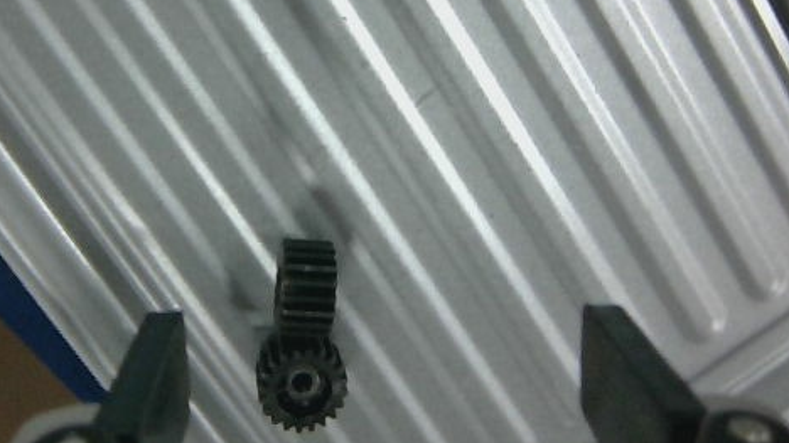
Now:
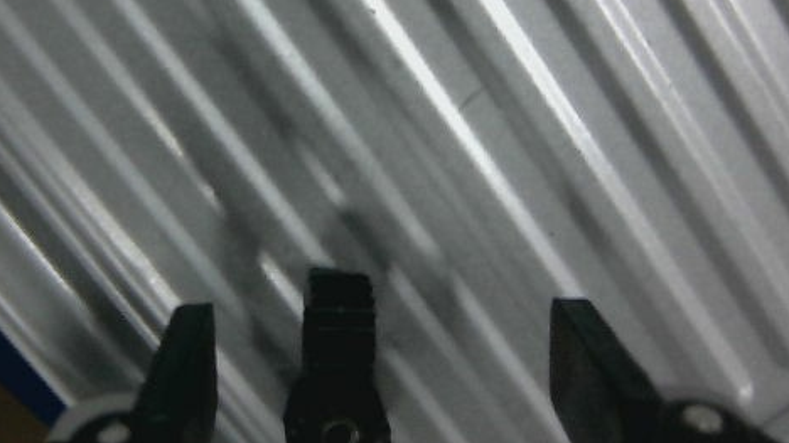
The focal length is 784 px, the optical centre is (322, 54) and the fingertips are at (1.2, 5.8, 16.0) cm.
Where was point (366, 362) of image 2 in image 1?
[328, 315]
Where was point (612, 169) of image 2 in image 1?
[544, 161]
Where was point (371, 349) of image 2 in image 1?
[332, 308]
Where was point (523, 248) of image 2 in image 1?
[467, 227]
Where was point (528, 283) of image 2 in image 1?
[470, 257]
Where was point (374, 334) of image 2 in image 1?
[335, 295]
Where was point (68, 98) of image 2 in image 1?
[83, 82]
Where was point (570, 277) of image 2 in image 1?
[506, 253]
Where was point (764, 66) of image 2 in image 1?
[675, 78]
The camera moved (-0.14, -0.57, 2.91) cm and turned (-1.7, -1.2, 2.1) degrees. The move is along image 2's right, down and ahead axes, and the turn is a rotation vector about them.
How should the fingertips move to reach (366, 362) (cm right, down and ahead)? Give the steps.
Same point in image 1: (328, 315)
Lens distortion: small
Corrected for the turn = (328, 315) rotated by (1.7, 1.2, -2.1) degrees = (353, 289)
Disparity in y = 289 - 362 = -73 px
Pixels from centre = 289 - 54 = 235 px
Depth = (focal length × move down - pixels from centre × move ahead) / disparity = (784 × (-0.57) - 235 × 2.91) / (-73) = (-446.88 - 683.85) / (-73) = -1130.73 / (-73) = 15.5 cm
Right of the camera = (x - centre x) × depth / focal length = (366 - 322) × 15.5 / 784 = 0.9 cm
Down from the camera = (y - centre y) × depth / focal length = (362 - 54) × 15.5 / 784 = 6.1 cm
From the fingertips = (right, down, depth) - fingertips = (0.9, 6.1, 15.5) - (1.2, 5.8, 16.0) = (-0.3, 0.3, -0.5) cm
Is that point where the fingertips would close? yes
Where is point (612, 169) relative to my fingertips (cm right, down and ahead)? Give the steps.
Same point in image 1: (544, 161)
Lens distortion: small
Corrected for the turn = (544, 161) rotated by (1.7, 1.2, -2.1) degrees = (564, 129)
Disparity in x = 564 - 612 = -48 px
Pixels from centre = 564 - 322 = 242 px
Depth = (focal length × move right - pixels from centre × move ahead) / disparity = (784 × (-0.14) - 242 × 2.91) / (-48) = (-109.76 - 704.22) / (-48) = -813.98 / (-48) = 17.0 cm
Right of the camera = (x - centre x) × depth / focal length = (612 - 322) × 17.0 / 784 = 6.3 cm
Down from the camera = (y - centre y) × depth / focal length = (169 - 54) × 17.0 / 784 = 2.5 cm
From the fingertips = (right, down, depth) - fingertips = (6.3, 2.5, 17.0) - (1.2, 5.8, 16.0) = (5.1, -3.3, 1.0) cm
Is that point where the fingertips would close? no
